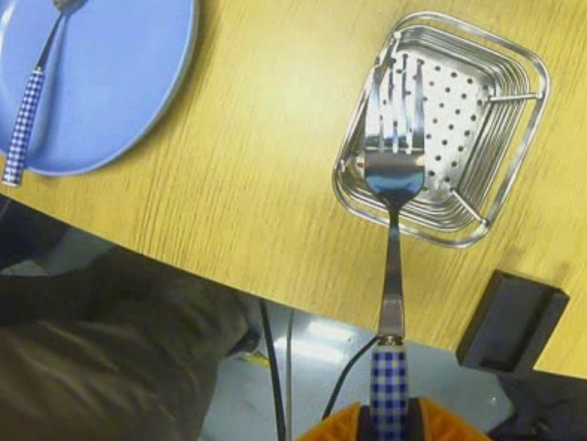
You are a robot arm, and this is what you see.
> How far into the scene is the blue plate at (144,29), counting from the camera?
302 mm.
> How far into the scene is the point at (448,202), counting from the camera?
288 mm.
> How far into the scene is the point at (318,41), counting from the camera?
296 mm.
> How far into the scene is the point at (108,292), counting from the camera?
575 mm.
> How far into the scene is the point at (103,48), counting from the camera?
312 mm.
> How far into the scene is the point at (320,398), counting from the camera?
1183 mm.
